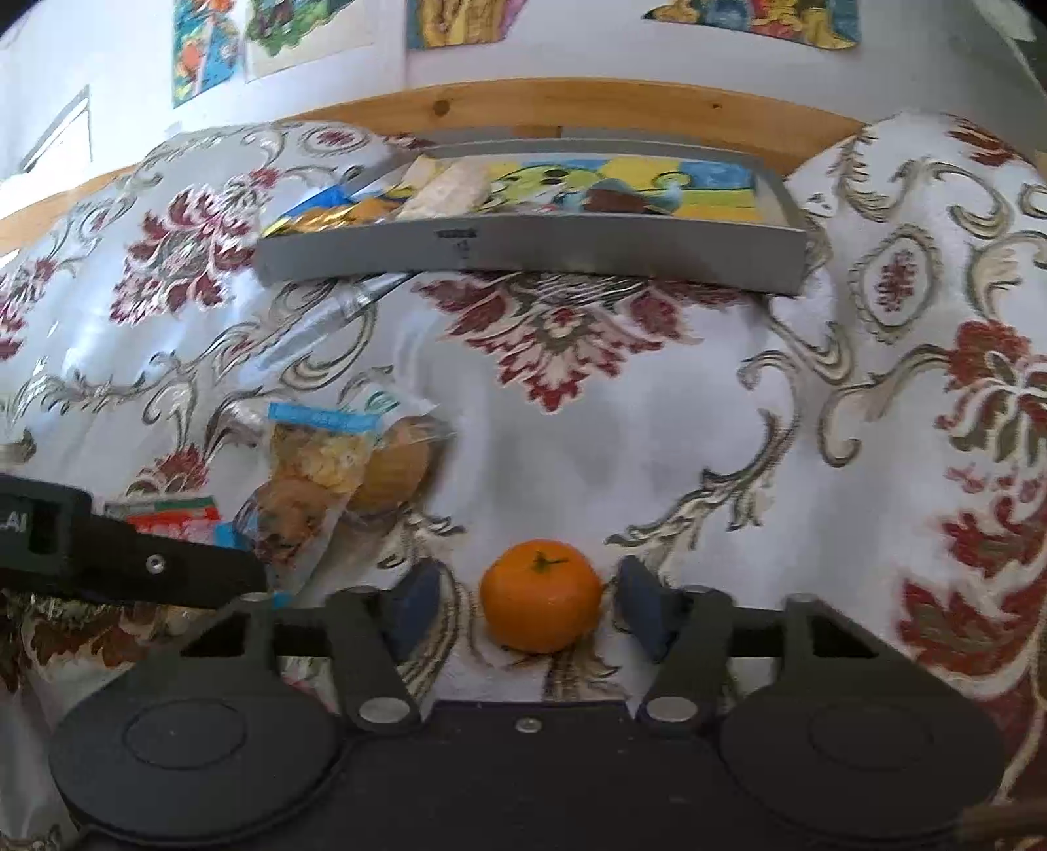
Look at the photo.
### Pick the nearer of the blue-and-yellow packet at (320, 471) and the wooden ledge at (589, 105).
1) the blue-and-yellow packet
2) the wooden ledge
1)

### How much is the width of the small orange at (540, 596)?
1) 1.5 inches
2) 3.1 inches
1)

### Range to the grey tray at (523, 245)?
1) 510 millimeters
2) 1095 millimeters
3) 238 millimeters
3)

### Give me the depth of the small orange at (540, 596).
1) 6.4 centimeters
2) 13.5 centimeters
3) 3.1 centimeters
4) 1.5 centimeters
2)

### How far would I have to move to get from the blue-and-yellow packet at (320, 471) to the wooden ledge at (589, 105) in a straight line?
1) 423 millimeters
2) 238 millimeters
1)

